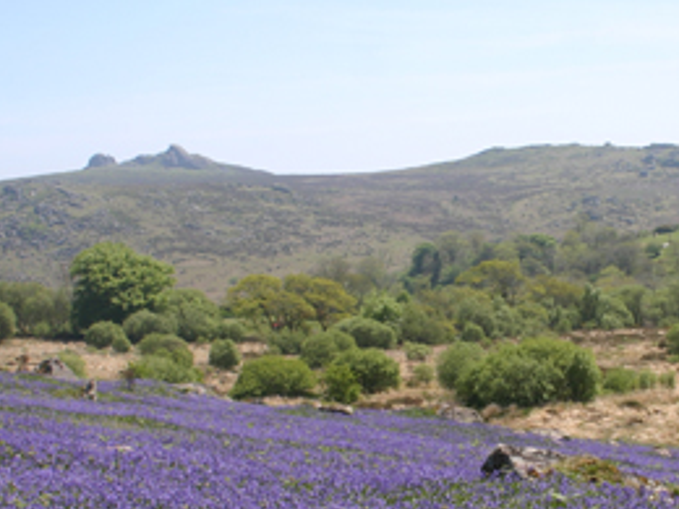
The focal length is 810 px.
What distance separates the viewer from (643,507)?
10.5 metres

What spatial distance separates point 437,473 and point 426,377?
3202 cm

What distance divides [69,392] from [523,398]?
19.4 meters

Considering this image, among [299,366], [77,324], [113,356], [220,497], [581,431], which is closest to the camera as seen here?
[220,497]

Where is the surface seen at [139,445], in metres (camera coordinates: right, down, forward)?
(-3.06, 3.03, 13.62)

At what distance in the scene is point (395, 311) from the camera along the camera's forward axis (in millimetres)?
74091

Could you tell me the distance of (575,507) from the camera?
10104mm

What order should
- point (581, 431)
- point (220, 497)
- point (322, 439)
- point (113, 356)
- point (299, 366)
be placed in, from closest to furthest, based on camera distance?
point (220, 497), point (322, 439), point (581, 431), point (299, 366), point (113, 356)

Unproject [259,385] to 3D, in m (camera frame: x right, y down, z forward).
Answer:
(-3.25, 5.64, 36.05)

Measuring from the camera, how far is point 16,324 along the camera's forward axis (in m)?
69.8

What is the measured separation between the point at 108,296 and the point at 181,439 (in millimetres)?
56775

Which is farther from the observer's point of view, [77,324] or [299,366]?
[77,324]

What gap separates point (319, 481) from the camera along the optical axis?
36.9ft

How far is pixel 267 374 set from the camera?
119ft

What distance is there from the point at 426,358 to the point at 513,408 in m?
21.4

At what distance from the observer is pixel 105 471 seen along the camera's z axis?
11023 mm

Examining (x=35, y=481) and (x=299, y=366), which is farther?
(x=299, y=366)

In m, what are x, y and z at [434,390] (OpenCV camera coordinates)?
(5.12, 7.29, 43.09)

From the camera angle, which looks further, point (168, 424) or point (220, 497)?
point (168, 424)

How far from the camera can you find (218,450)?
46.1 ft

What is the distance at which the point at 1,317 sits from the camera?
210ft

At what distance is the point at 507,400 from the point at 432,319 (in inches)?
1381

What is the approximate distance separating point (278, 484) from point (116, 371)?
3549cm
